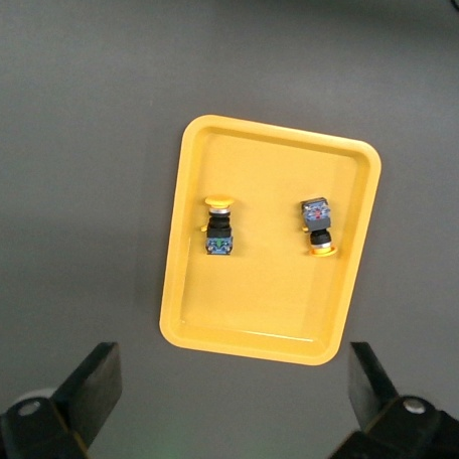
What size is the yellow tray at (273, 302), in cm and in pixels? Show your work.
Actual span ≈ 33.1 cm
Opposite edges: (248, 355), (286, 128)
Apparent span = √((286 - 248)² + (355 - 128)²) = 230 px
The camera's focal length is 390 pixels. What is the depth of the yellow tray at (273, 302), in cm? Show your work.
Distance = focal length · actual span / apparent span = 390 · 33.1 / 230 = 56.1 cm
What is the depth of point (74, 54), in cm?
50.8
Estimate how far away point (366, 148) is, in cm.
51.2
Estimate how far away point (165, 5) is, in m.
0.50
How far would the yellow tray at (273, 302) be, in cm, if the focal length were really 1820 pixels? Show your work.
Distance = focal length · actual span / apparent span = 1820 · 33.1 / 230 = 261.9 cm
